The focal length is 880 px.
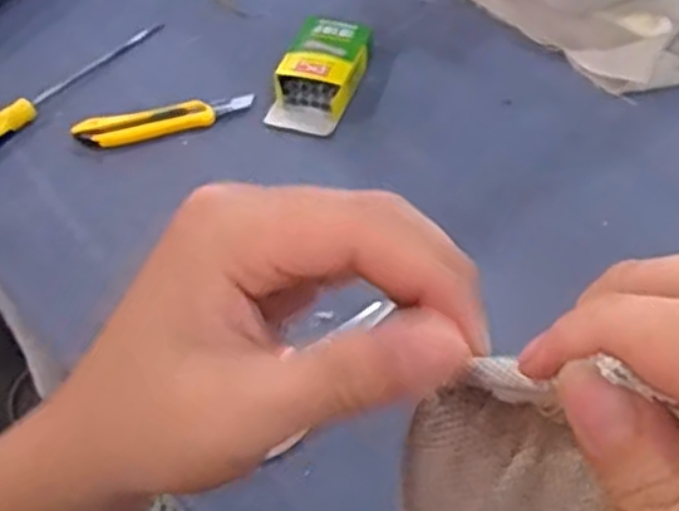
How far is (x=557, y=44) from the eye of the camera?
0.996 m

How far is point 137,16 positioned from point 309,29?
21.6cm

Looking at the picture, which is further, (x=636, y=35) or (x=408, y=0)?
(x=408, y=0)

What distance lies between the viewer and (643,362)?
0.563 ft

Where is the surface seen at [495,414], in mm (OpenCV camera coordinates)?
(44, 46, 248)

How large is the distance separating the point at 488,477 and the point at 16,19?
93.5cm

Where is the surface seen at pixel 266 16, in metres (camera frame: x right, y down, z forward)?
(-0.087, -0.284, 1.070)

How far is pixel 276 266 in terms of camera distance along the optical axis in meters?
0.251

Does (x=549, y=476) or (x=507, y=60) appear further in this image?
(x=507, y=60)

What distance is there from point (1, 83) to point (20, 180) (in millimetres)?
135

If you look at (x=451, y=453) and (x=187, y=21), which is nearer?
(x=451, y=453)

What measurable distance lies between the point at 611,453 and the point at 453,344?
59 millimetres

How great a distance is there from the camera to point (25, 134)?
92.6 centimetres

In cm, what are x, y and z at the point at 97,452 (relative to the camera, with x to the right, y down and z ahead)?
(-7.7, 6.3, 27.5)

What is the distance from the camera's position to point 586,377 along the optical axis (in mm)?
183

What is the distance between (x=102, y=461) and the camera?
0.273 metres

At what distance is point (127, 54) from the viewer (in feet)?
3.350

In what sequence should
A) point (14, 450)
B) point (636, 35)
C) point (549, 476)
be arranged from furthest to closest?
1. point (636, 35)
2. point (14, 450)
3. point (549, 476)

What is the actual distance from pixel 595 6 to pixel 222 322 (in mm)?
784

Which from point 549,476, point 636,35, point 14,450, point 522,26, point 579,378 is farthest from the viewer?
point 522,26

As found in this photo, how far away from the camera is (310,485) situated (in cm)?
64.4

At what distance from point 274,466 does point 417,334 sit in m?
0.452

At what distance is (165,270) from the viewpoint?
0.855ft
